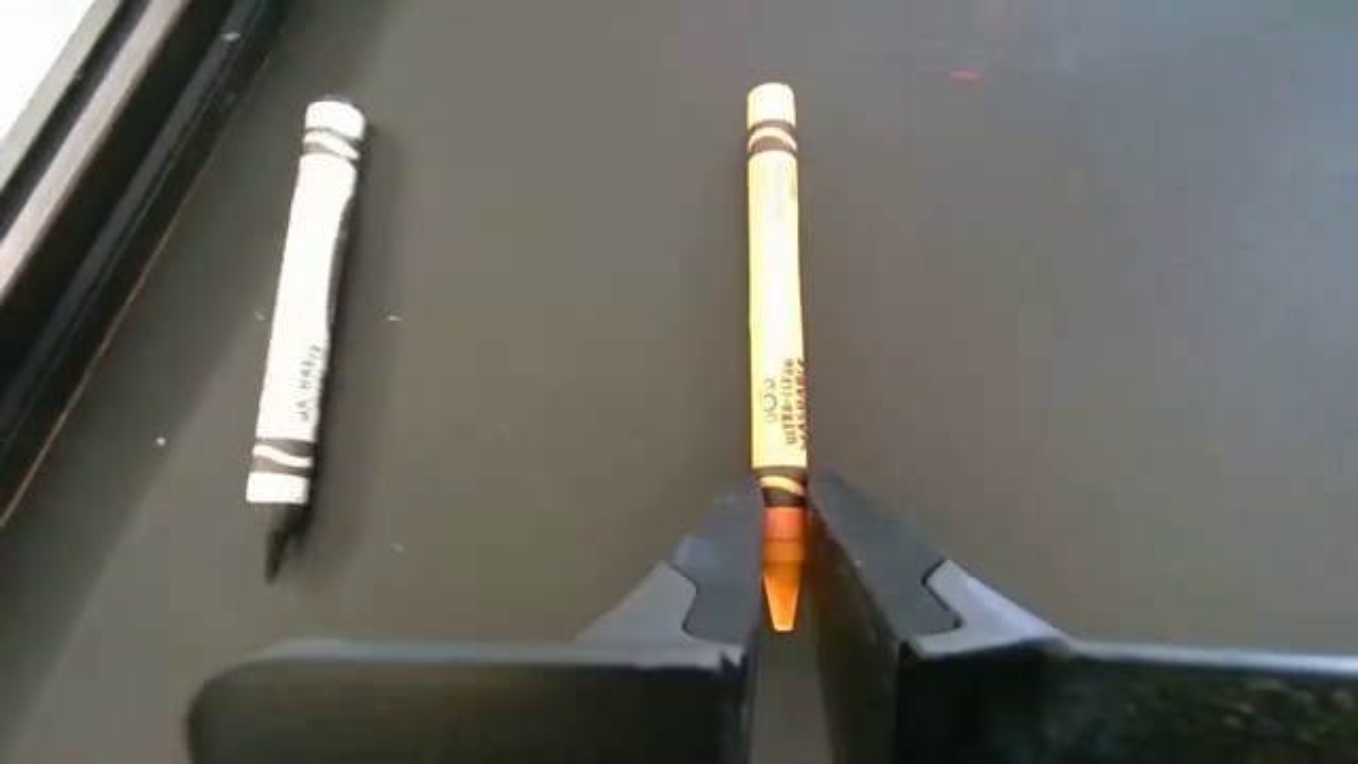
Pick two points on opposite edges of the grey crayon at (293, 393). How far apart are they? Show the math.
Real span ≈ 9.1 cm
Edge pixels: (267, 580), (336, 99)
Span in the image = √((336 - 267)² + (580 - 99)²) = 486 px
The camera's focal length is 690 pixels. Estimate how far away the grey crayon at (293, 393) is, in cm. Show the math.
Depth = focal length · real span / span in the image = 690 · 9.1 / 486 = 12.9 cm
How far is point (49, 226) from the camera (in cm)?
12.3
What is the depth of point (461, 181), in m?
0.134
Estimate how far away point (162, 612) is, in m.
0.119
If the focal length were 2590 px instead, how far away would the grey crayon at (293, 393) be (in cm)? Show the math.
Depth = focal length · real span / span in the image = 2590 · 9.1 / 486 = 48.5 cm
